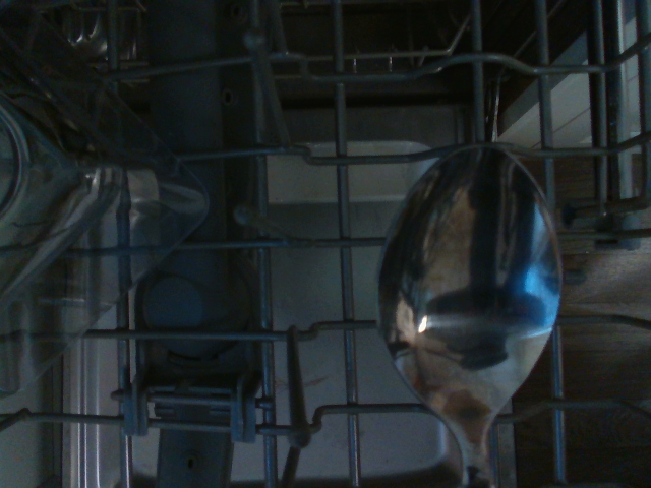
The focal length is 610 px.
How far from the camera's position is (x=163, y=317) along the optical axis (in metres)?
0.220

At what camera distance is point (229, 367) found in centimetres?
22.8

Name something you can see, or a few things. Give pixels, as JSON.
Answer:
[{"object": "spoon", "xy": [470, 306]}, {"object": "clear plastic container", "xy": [93, 203]}]
